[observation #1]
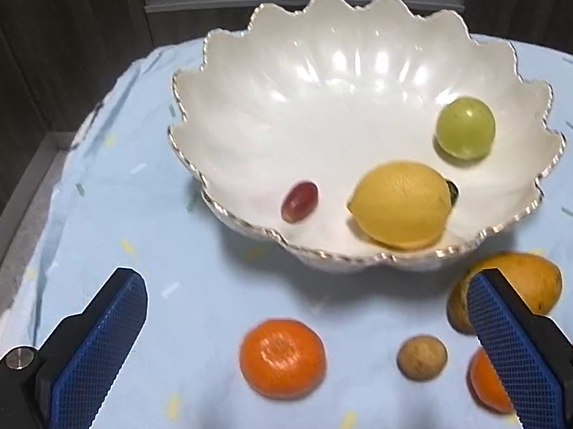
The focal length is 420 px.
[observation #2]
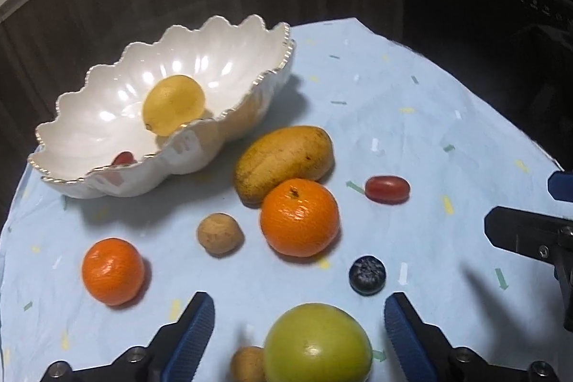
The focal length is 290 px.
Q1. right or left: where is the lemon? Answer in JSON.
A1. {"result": "left"}

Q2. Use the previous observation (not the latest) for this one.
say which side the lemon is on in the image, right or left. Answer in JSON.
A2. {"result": "right"}

